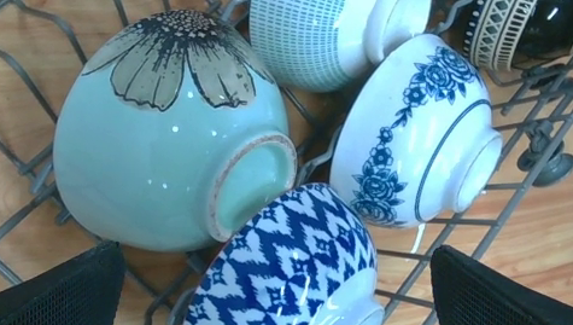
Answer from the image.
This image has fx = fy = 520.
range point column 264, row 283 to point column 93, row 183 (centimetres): 8.1
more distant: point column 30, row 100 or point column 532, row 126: point column 532, row 126
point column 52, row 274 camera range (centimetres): 11.1
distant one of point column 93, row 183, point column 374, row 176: point column 374, row 176
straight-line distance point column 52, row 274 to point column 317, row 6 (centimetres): 18.5
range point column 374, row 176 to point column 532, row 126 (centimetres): 12.0
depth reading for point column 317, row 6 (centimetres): 25.3
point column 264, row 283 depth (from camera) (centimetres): 21.5
